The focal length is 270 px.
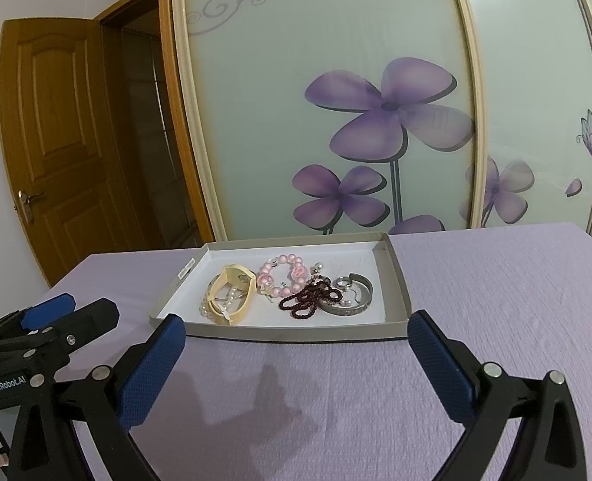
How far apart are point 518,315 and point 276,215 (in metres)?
0.688

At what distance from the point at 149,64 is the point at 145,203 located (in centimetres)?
132.9

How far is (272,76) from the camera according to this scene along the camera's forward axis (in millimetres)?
617

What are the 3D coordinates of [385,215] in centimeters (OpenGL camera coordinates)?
(26.5, 7.4, -76.6)

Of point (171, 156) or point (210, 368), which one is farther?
point (171, 156)

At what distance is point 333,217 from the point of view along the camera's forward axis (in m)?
0.790

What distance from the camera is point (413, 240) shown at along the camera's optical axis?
0.408m

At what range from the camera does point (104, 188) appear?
4.324 feet

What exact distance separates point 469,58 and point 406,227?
565mm

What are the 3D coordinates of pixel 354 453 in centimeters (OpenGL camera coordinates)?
(4.3, -15.8, -14.9)

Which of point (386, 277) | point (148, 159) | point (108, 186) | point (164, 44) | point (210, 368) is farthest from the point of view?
point (148, 159)

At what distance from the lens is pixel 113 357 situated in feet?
0.832

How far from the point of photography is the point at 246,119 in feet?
2.240

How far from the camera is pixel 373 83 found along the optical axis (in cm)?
59.5

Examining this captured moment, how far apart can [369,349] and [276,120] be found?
2.057 ft

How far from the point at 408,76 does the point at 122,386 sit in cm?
78.3

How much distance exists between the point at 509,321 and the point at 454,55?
695mm

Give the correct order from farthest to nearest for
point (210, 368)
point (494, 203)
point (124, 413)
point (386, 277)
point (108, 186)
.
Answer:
point (108, 186) → point (494, 203) → point (386, 277) → point (210, 368) → point (124, 413)

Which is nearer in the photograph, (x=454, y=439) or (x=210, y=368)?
(x=454, y=439)

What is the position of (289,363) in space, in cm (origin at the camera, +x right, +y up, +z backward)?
(-0.6, -11.8, -23.9)

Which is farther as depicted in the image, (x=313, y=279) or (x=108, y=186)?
(x=108, y=186)

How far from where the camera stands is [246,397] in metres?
0.208

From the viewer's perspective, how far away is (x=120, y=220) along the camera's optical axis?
1478 millimetres
